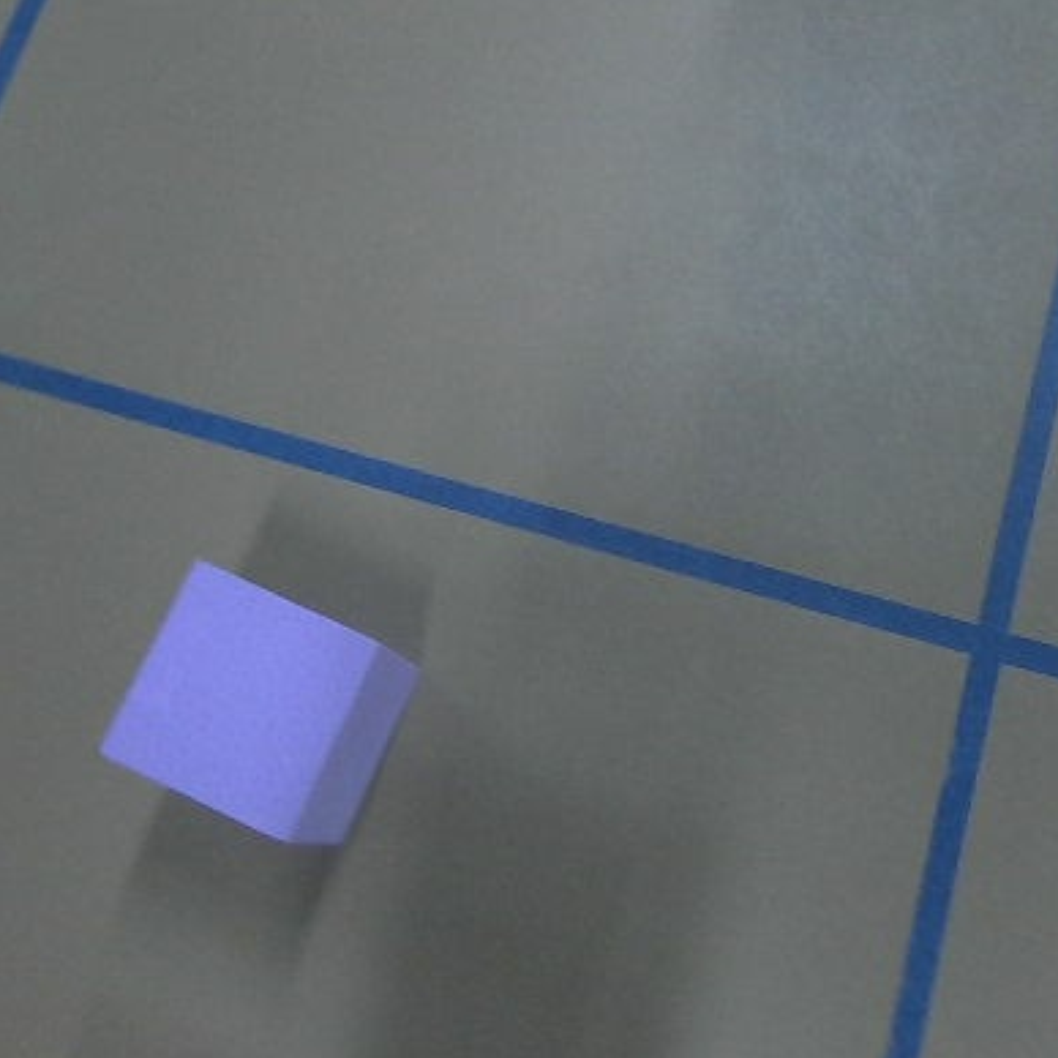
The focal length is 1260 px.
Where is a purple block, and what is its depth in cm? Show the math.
Pixel: (263, 707)
Edges: (148, 655), (377, 765)
Size in the image = sqrt((377 - 148)^2 + (765 - 655)^2) = 254 px
Actual size ≈ 7.8 cm
Depth = focal length * actual size / size in the image = 1260 * 7.8 / 254 = 38.7 cm
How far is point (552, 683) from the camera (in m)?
0.41
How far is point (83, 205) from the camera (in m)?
0.46
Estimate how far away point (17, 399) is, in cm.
44.5
